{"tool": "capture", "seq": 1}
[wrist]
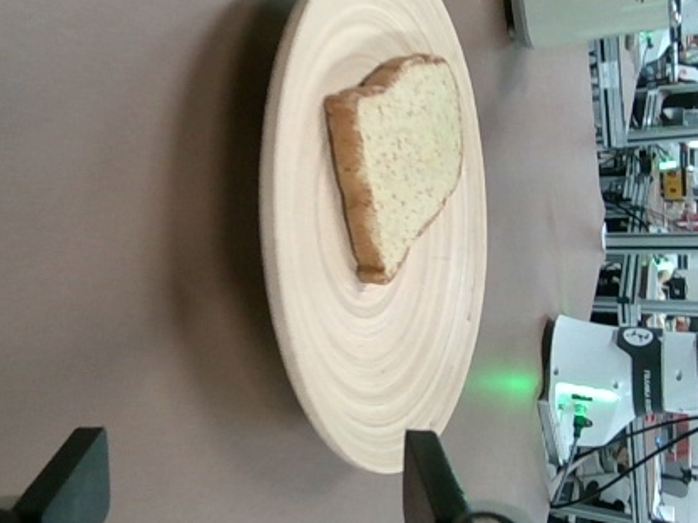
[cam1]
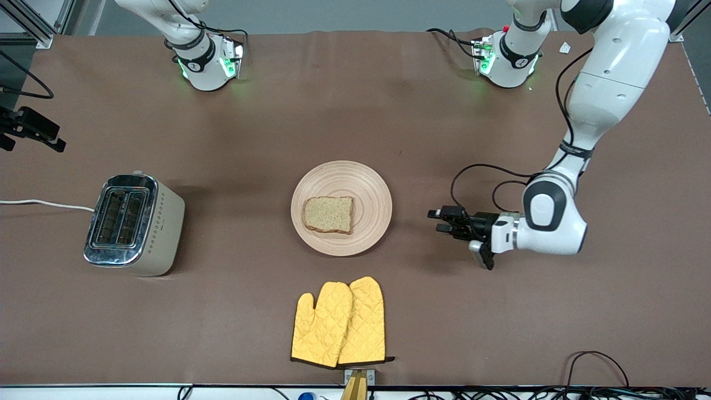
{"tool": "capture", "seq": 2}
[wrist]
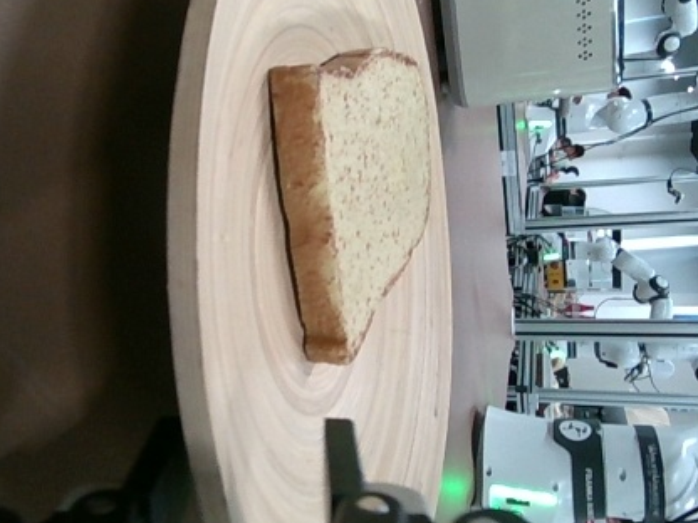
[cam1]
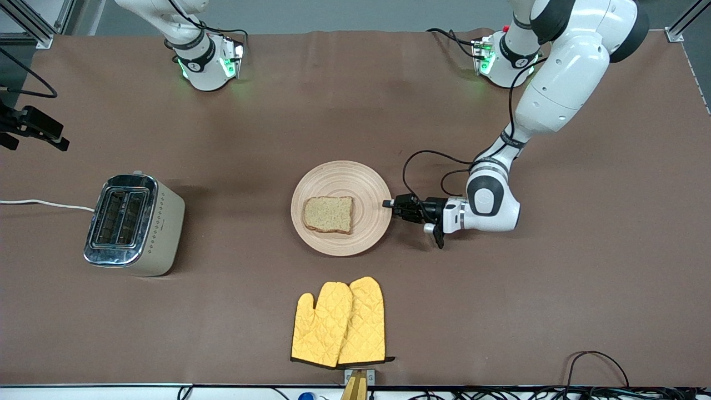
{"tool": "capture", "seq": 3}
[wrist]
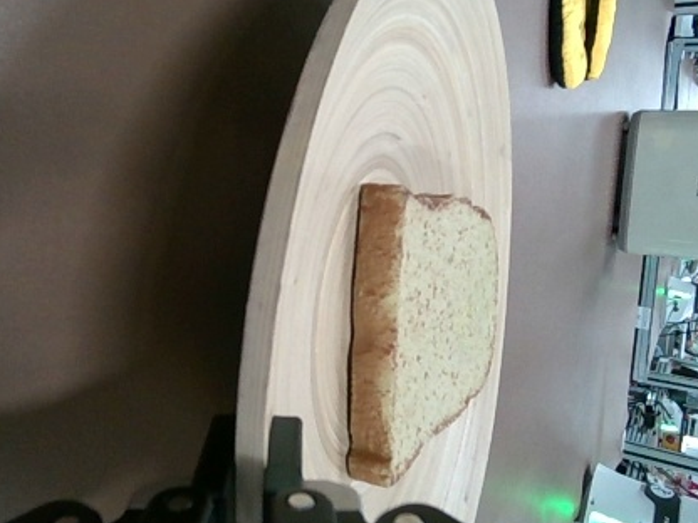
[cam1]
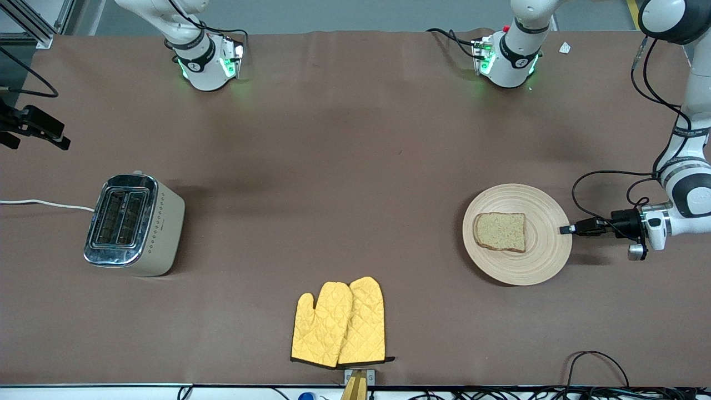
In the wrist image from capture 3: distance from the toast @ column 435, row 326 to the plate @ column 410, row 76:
10.4 cm
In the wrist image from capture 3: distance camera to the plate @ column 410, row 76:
25.6 cm
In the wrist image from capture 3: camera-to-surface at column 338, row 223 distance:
22.9 cm
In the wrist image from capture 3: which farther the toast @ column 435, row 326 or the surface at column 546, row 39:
the surface at column 546, row 39
